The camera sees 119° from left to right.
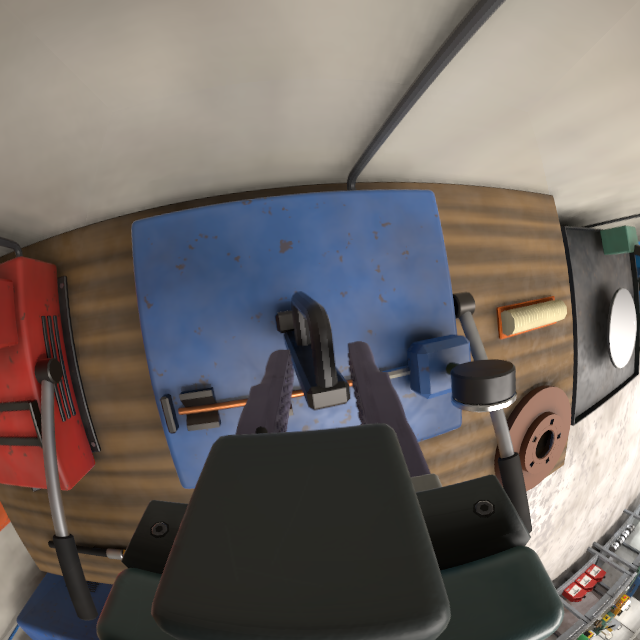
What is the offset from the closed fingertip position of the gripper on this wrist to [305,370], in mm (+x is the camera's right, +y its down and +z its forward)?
(-9, 10, 24)

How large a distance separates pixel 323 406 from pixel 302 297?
0.233 feet

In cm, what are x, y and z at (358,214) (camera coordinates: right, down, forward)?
(4.2, -11.6, 32.2)

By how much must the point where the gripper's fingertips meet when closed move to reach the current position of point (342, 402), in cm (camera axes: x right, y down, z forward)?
(1.3, 2.5, 0.3)

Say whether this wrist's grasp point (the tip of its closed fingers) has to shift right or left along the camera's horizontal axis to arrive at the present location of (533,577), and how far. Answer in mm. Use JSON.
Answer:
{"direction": "right", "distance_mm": 35}

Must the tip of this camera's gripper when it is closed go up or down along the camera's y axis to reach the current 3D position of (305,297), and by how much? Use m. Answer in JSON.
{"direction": "up", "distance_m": 0.036}

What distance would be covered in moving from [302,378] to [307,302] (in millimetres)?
46

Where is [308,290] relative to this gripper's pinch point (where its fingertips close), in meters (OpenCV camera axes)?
(-0.012, -0.052, 0.147)

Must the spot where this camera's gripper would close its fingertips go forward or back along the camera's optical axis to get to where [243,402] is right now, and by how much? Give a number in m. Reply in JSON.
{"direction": "forward", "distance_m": 0.129}

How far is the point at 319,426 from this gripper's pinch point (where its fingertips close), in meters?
0.179

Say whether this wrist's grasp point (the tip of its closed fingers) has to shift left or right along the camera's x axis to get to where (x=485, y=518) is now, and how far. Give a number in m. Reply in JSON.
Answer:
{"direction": "right", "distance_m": 0.032}

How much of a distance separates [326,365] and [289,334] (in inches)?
4.73

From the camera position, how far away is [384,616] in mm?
18

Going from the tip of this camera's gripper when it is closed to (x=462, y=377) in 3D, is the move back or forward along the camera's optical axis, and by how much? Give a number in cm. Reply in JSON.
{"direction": "forward", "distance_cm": 7.0}

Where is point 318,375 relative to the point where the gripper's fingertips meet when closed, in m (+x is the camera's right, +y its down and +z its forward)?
(-0.001, 0.008, -0.002)

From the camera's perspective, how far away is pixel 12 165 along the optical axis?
0.152 m

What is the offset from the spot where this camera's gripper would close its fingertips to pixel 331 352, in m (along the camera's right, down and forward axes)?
(0.006, -0.004, -0.005)

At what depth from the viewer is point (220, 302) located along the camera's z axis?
0.976 feet

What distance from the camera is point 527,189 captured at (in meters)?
0.484

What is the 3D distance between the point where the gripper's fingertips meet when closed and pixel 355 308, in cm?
16.4
